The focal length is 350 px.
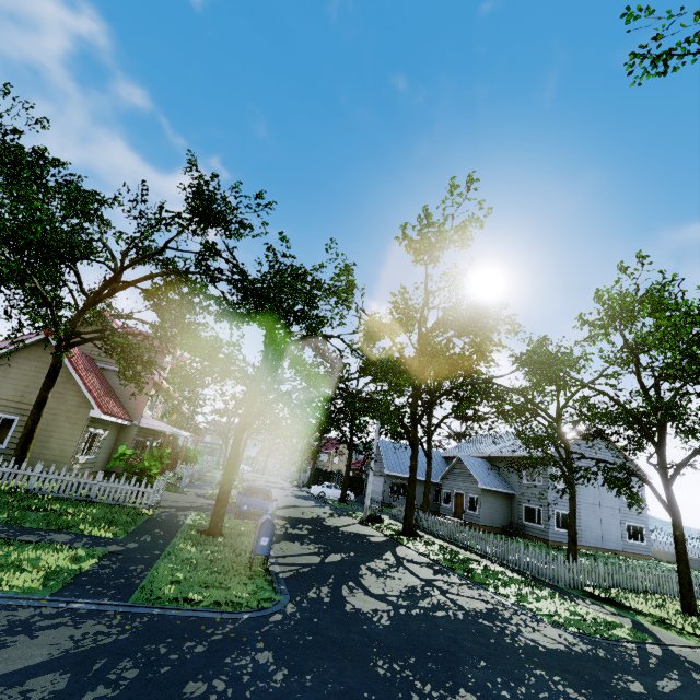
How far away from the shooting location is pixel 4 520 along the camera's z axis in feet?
30.7

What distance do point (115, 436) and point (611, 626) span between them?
24.1 m

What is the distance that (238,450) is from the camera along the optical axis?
12.4 metres

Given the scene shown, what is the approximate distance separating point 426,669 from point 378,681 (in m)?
1.06

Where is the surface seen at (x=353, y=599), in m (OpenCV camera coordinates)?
(0.09, 5.96, 8.35)

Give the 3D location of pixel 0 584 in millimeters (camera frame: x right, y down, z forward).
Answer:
(-5901, 3962, 5910)

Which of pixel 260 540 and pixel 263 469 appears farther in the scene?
pixel 263 469

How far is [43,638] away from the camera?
4797 millimetres

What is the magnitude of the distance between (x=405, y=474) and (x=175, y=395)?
22688 millimetres

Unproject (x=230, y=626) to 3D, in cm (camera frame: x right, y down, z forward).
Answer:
(-207, 477, 604)

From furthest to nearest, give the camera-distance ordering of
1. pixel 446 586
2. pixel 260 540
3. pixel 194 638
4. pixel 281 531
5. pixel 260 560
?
pixel 281 531
pixel 446 586
pixel 260 560
pixel 260 540
pixel 194 638

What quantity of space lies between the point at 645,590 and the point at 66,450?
26829 mm

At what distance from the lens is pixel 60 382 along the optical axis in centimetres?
1689

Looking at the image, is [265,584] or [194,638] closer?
[194,638]

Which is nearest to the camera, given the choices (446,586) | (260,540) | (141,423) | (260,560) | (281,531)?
(260,540)

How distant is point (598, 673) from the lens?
6.74 meters

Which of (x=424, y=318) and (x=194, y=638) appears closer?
(x=194, y=638)

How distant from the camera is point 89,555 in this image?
320 inches

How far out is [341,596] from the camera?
27.7 ft

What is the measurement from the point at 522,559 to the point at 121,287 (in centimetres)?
2184

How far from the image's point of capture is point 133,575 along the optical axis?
24.3ft

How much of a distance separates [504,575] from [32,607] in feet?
46.6

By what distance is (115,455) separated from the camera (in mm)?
14070
